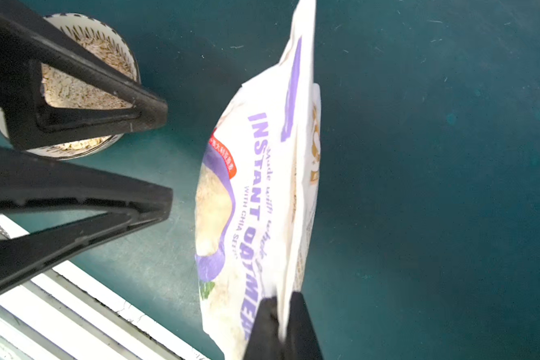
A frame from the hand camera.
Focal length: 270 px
gripper advance to level with the bag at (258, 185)	4 cm.
